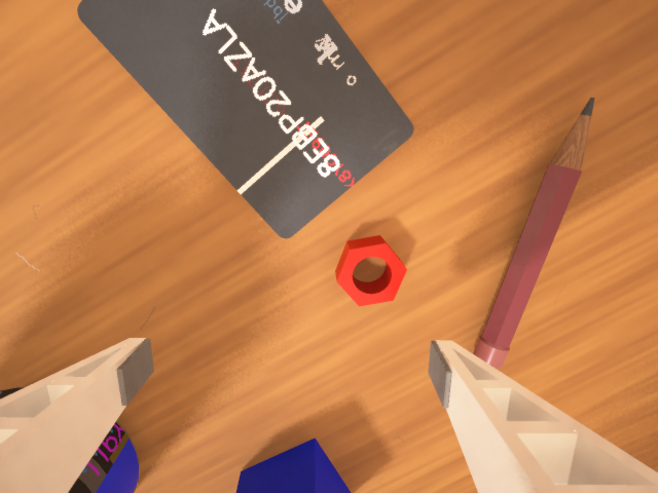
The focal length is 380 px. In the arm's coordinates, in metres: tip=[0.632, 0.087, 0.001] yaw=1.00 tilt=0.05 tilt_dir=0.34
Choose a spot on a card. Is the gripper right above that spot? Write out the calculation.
Card: at (259, 95)
Where the gripper would land: (295, 308)
Error right in the image ≈ -0.010 m
Error up in the image ≈ 0.069 m
Image right, in the arm's axes = (cos(yaw), sin(yaw)) = (cos(1.00), sin(1.00)) = (0.540, 0.841)
Image up, in the arm's axes = (-sin(yaw), cos(yaw)) = (-0.841, 0.540)
Move = error right · image right + error up · image up = -0.010 · (0.540, 0.841) + 0.069 · (-0.841, 0.540) = (-0.063, 0.029) m
Target = tip + move = (0.632, 0.087) + (-0.063, 0.029) = (0.569, 0.116) m
Length of the move = √((-0.063)² + 0.029²) = 0.069 m
Lined up (within 0.02 m)? 0.069 ≥ 0.02, so no
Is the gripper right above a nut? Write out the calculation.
Nut: at (376, 287)
Where the gripper would land: (295, 308)
Error right in the image ≈ 0.026 m
Error up in the image ≈ 0.011 m
Image right, in the arm's axes = (cos(yaw), sin(yaw)) = (cos(1.00), sin(1.00)) = (0.540, 0.841)
Image up, in the arm's axes = (-sin(yaw), cos(yaw)) = (-0.841, 0.540)
Move = error right · image right + error up · image up = 0.026 · (0.540, 0.841) + 0.011 · (-0.841, 0.540) = (0.005, 0.028) m
Target = tip + move = (0.632, 0.087) + (0.005, 0.028) = (0.637, 0.115) m
Length of the move = √(0.005² + 0.028²) = 0.028 m
Lined up (within 0.02 m)? 0.028 ≥ 0.02, so no
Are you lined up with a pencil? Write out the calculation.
Pencil: at (535, 242)
Where the gripper would land: (295, 308)
Error right in the image ≈ 0.075 m
Error up in the image ≈ 0.026 m
Image right, in the arm's axes = (cos(yaw), sin(yaw)) = (cos(1.00), sin(1.00)) = (0.540, 0.841)
Image up, in the arm's axes = (-sin(yaw), cos(yaw)) = (-0.841, 0.540)
Move = error right · image right + error up · image up = 0.075 · (0.540, 0.841) + 0.026 · (-0.841, 0.540) = (0.019, 0.077) m
Target = tip + move = (0.632, 0.087) + (0.019, 0.077) = (0.651, 0.164) m
Length of the move = √(0.019² + 0.077²) = 0.079 m
Lined up (within 0.02 m)? 0.079 ≥ 0.02, so no
